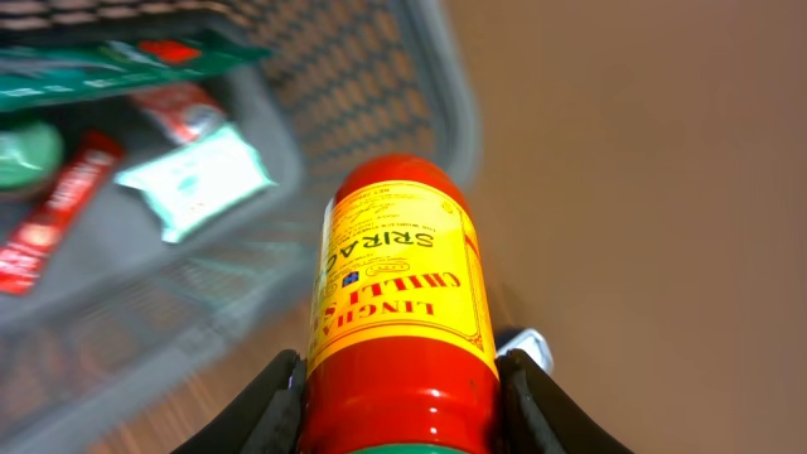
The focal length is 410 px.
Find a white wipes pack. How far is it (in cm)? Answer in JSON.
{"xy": [196, 183], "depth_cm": 40.9}
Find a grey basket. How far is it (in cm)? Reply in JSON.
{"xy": [435, 88], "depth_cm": 35.7}
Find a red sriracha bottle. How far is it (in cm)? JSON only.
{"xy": [397, 303], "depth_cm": 9.0}
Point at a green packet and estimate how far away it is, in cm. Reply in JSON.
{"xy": [127, 57], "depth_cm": 35.4}
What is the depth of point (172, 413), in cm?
43.2
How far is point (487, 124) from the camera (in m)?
0.673
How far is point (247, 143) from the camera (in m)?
0.470
